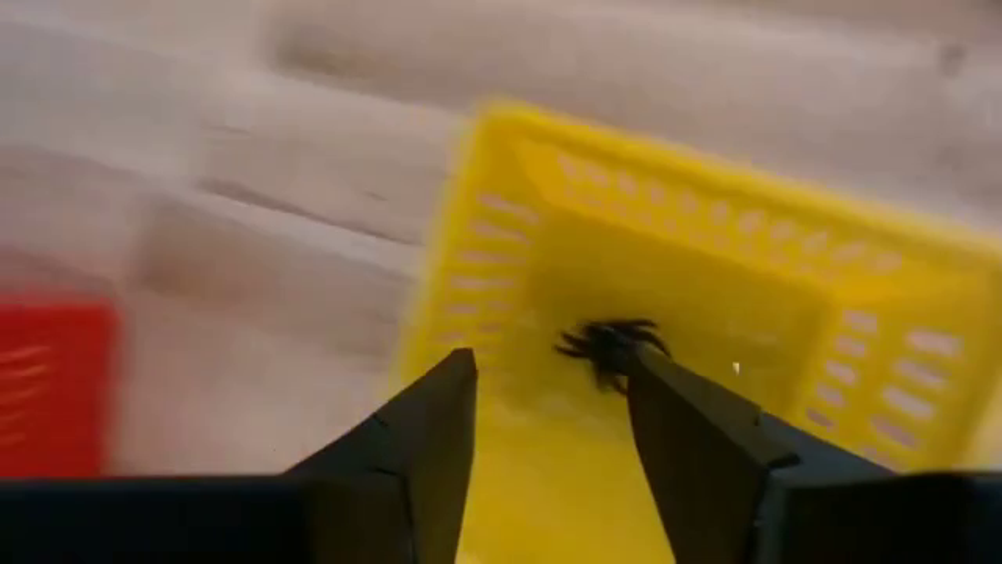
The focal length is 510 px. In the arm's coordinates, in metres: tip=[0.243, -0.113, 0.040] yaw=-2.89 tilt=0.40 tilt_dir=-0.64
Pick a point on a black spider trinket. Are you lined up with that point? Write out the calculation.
Black spider trinket: pixel (608, 343)
Where the gripper would land: (587, 332)
Offset right in the picture ~ 0.007 m
Offset up in the picture ~ -0.004 m
Picture right, in the arm's axes = (cos(yaw), sin(yaw)) = (cos(-2.89), sin(-2.89)) = (-0.969, -0.249)
Picture up, in the arm's axes = (-sin(yaw), cos(yaw)) = (0.249, -0.969)
Move = offset right * picture right + offset up * picture up = 0.007 * (-0.969, -0.249) + (-0.004) * (0.249, -0.969) = (-0.008, 0.002) m
New position = tip + move = (0.243, -0.113) + (-0.008, 0.002) = (0.235, -0.111) m
Distance to move = sqrt((-0.008)**2 + 0.002**2) = 0.008 m
Lined up (within 0.02 m)? 0.008 < 0.02, so yes
